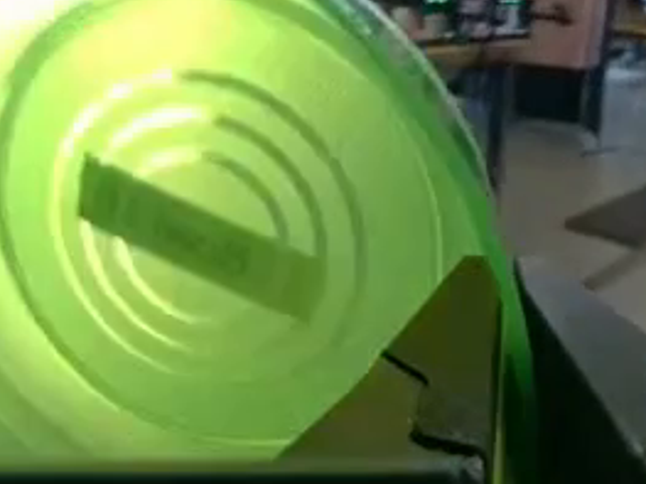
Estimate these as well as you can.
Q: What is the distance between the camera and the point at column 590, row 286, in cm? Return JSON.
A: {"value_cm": 343.9}
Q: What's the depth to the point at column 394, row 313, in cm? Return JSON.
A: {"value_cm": 13.2}
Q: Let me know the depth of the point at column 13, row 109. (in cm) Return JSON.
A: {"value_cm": 13.9}
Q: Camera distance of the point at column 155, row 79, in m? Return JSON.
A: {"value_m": 0.135}
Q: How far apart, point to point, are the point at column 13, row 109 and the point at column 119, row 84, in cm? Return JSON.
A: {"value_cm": 1.8}
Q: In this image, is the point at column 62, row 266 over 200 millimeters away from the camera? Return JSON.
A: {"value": false}
